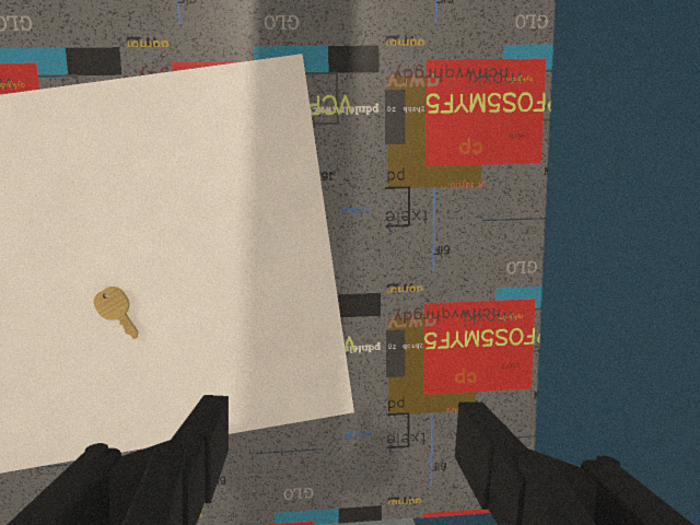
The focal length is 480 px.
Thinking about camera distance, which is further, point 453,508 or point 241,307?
point 453,508

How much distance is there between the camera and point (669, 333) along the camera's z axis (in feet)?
3.993

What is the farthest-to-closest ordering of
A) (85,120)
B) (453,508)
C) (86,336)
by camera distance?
(453,508), (86,336), (85,120)

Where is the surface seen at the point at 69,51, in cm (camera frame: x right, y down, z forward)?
(-18.9, -14.2, 31.2)

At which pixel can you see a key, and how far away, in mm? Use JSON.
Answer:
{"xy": [115, 308], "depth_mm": 338}

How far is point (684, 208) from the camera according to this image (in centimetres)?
117.1

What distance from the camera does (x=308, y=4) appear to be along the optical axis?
0.328m

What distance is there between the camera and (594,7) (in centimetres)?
107.1

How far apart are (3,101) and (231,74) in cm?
15.4

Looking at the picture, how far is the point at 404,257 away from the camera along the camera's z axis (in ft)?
1.195

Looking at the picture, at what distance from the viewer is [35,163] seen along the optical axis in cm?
31.9

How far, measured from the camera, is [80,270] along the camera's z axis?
334 millimetres

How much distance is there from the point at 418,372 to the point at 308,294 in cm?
10.7

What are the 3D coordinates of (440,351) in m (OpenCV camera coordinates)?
(0.070, 0.070, 0.379)

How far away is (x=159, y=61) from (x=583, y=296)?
3.652 ft

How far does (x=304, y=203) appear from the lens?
13.69 inches

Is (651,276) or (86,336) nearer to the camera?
(86,336)

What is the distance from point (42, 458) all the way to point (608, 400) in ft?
4.092
